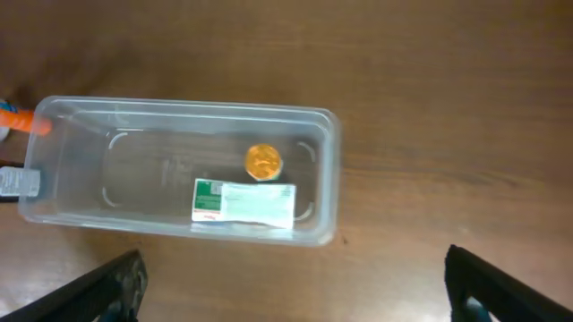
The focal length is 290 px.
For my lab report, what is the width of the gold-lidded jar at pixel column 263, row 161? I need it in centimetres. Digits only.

4.2

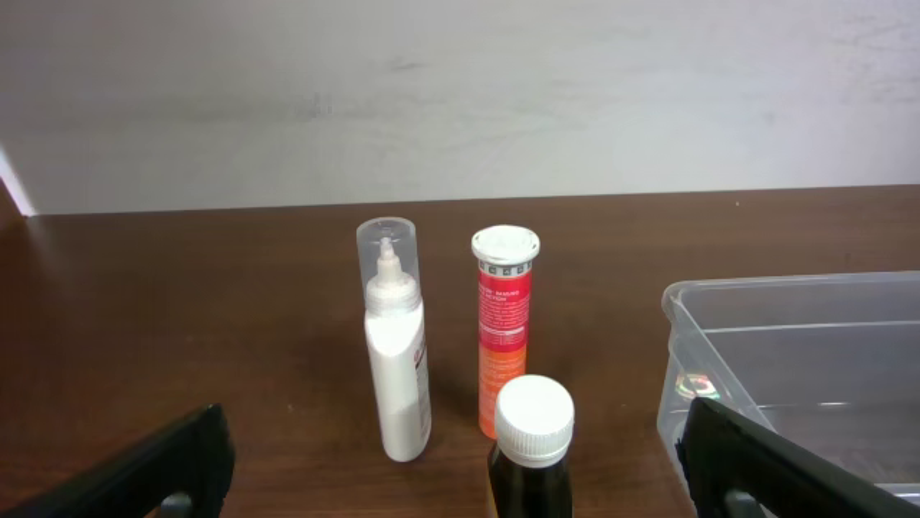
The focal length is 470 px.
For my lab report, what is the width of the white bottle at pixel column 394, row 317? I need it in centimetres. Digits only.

2.8

